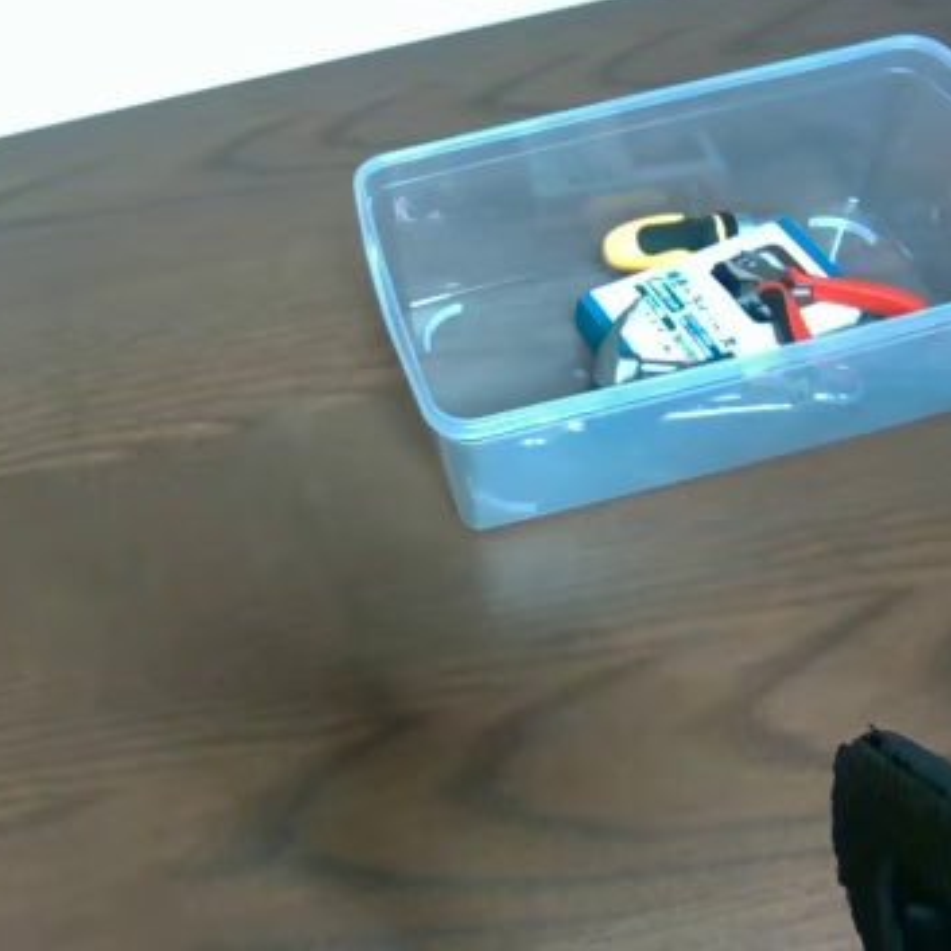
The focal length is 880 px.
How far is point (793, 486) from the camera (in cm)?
42.8
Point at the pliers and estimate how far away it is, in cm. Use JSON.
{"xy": [777, 286], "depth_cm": 45.3}
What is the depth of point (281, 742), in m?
0.382
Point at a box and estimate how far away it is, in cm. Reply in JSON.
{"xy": [866, 141], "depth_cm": 49.2}
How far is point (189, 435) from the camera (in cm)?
48.8
